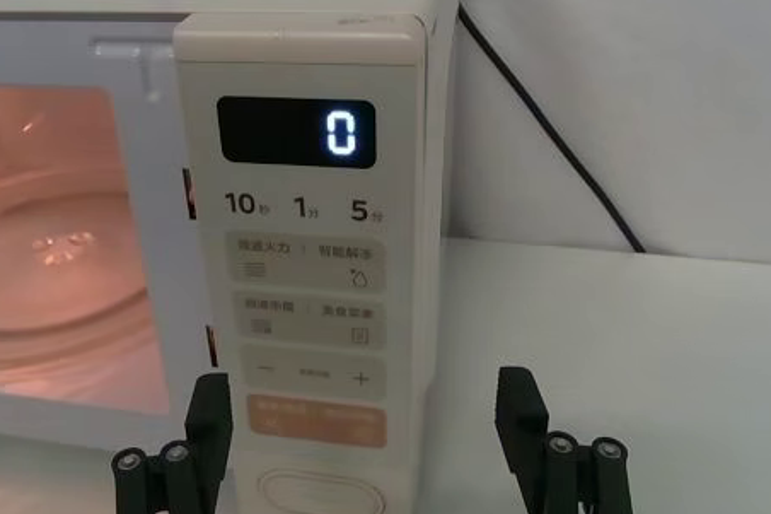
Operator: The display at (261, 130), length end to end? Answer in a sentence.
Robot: I make the display at (261, 130) about 0.051 metres.
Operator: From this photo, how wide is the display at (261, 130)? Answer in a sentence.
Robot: I'd estimate 0.022 metres.
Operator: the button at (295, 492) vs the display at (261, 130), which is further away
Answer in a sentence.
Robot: The button sits farther back.
